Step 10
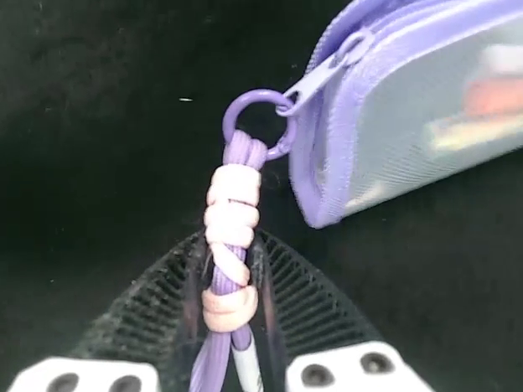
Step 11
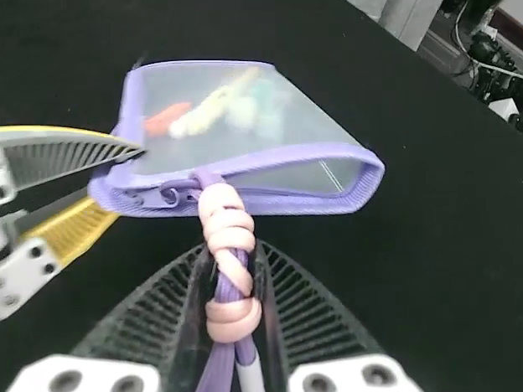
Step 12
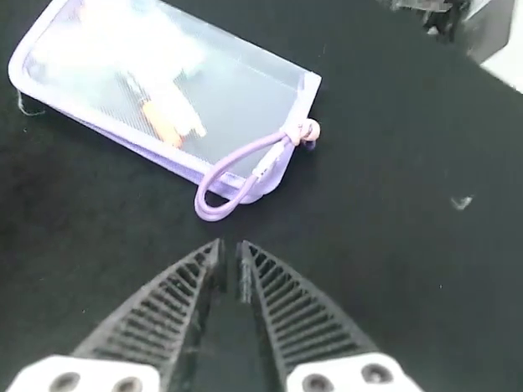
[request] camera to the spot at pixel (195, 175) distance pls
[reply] 29.8 cm.
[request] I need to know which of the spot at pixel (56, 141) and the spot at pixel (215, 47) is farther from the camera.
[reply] The spot at pixel (215, 47).
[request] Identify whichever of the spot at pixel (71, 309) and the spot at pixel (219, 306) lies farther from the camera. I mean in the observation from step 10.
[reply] The spot at pixel (71, 309).
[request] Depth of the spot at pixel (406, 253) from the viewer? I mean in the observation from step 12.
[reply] 32.3 cm.
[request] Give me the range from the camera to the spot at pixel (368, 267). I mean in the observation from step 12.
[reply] 31.0 cm.
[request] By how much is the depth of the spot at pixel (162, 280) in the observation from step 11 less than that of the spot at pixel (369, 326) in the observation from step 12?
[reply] 18.6 cm.
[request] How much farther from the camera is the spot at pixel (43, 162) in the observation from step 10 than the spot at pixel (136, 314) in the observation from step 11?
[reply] 9.7 cm.
